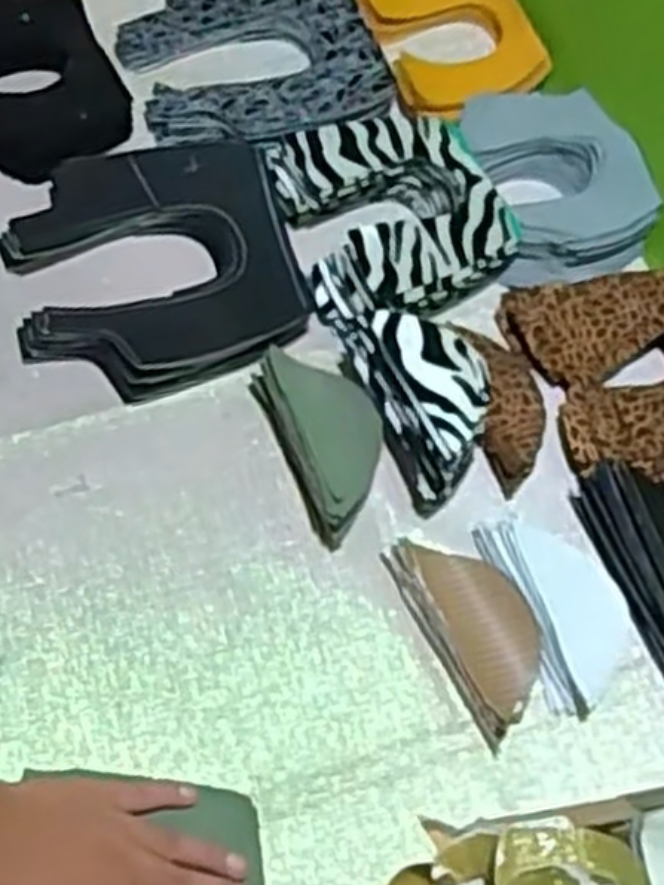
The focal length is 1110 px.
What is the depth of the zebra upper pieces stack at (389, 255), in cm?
77.6
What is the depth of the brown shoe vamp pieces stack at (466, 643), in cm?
65.5
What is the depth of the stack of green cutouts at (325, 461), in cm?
69.6
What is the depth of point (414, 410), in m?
0.67
